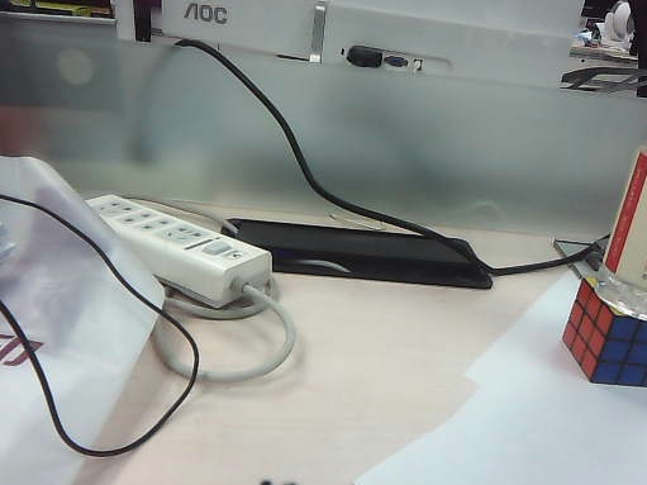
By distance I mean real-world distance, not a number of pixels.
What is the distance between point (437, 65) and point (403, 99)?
0.150m

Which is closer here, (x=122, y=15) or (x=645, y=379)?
(x=645, y=379)

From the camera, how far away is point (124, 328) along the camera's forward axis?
14.03 inches

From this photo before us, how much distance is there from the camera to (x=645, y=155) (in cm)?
36.9

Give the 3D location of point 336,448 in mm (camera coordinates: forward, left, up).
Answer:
(328, -7, -119)

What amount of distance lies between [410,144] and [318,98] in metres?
0.113

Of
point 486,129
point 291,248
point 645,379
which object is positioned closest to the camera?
point 645,379

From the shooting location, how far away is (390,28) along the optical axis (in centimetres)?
72.0

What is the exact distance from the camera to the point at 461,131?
622 mm

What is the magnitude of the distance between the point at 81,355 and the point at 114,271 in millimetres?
64

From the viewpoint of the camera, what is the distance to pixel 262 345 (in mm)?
413

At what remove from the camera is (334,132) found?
619mm

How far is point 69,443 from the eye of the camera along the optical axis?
0.278m

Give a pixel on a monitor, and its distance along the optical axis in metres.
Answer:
(300, 14), 0.743 metres

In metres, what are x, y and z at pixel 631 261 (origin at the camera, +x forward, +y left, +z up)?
(0.386, -0.208, -0.013)

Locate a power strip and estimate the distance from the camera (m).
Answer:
(179, 248), 0.445 m

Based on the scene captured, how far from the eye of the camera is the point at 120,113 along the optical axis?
1.977 ft

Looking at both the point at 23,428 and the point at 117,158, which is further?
the point at 117,158

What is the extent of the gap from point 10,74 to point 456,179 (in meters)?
0.471
